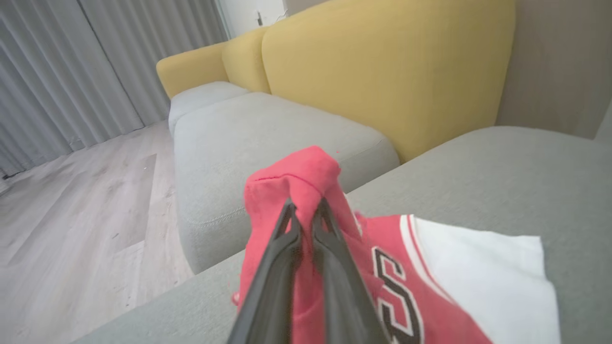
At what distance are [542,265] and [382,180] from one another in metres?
0.234

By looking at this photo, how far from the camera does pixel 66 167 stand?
2.301 m

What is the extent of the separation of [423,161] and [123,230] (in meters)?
1.332

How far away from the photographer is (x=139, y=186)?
4.930 feet

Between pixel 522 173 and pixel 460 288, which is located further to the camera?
pixel 522 173

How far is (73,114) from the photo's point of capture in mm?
2687

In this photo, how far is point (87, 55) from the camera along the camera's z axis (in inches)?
99.62

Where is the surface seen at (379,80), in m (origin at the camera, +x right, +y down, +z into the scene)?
(0.199, -0.273, 0.626)

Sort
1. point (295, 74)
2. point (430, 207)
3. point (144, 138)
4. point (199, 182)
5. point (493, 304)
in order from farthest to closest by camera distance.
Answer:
1. point (144, 138)
2. point (295, 74)
3. point (199, 182)
4. point (430, 207)
5. point (493, 304)

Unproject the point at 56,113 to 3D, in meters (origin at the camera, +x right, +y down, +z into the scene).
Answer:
(-2.944, -0.811, 2.607)

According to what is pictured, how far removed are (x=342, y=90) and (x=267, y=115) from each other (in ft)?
0.928

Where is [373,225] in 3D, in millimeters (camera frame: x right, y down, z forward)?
(83, 53, 286)

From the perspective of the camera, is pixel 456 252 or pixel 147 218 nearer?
pixel 456 252

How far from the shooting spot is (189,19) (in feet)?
9.290

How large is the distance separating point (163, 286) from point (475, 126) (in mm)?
1082

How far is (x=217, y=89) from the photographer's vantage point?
1.898m

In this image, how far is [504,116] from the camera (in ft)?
2.184

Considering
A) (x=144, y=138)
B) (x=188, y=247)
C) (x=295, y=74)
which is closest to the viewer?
(x=188, y=247)

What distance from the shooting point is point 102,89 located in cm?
271.6

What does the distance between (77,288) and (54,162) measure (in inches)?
109.51

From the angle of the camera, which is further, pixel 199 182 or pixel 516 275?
pixel 199 182

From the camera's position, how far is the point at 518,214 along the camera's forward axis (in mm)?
262

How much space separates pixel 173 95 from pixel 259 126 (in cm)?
210.8
